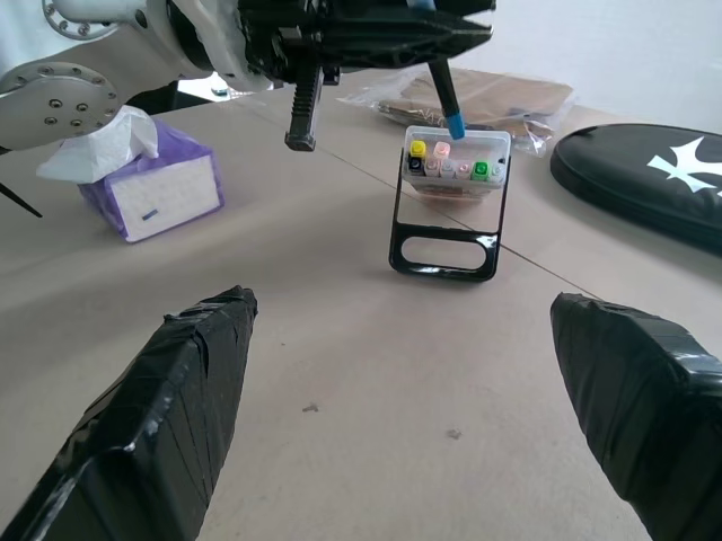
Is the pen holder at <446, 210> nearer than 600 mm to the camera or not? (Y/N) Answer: Y
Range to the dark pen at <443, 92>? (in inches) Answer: The depth is 9.0 in.
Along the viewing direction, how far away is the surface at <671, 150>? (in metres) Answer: The surface at <671, 150> sits about 0.430 m away.
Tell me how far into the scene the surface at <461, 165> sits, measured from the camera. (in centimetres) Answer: Roughly 31.2 cm.
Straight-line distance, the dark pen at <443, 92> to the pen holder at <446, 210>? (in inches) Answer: Roughly 6.2 in in a straight line.
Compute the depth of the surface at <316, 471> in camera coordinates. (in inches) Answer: Approximately 7.9 in.
